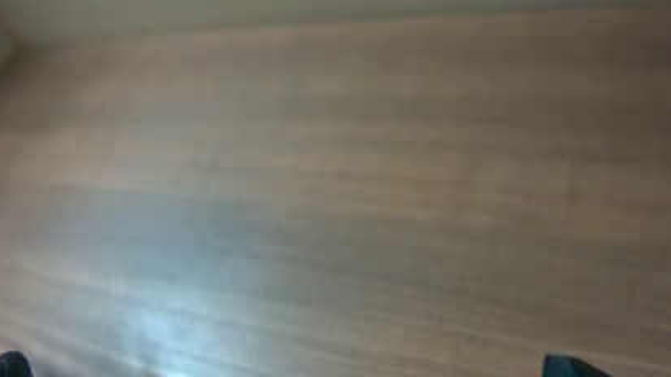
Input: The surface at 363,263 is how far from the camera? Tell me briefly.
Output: That's 570 mm.
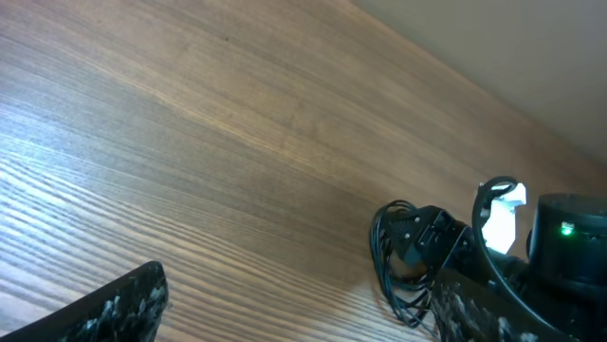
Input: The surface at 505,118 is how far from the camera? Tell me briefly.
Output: That's 670 mm.
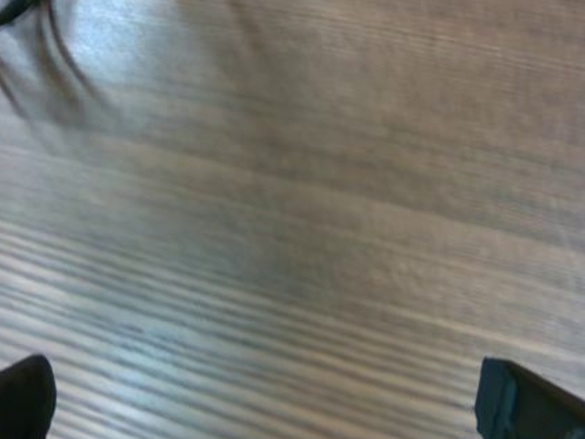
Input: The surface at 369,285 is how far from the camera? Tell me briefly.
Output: That's 167 mm.
